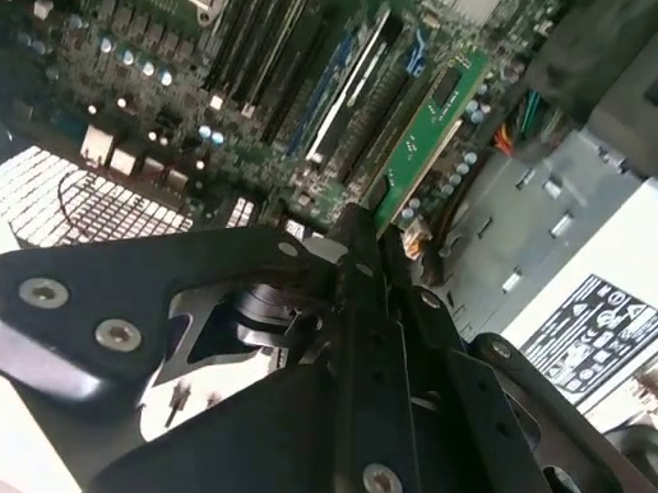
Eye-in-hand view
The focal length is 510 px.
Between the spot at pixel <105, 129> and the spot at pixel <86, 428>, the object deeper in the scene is the spot at pixel <105, 129>.
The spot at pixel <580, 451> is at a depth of 10cm.
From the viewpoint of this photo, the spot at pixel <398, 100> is 34cm away.
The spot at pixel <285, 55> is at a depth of 33cm.
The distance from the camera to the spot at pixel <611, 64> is 23cm.
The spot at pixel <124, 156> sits 34cm from the camera.
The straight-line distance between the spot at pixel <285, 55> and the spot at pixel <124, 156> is 13cm.
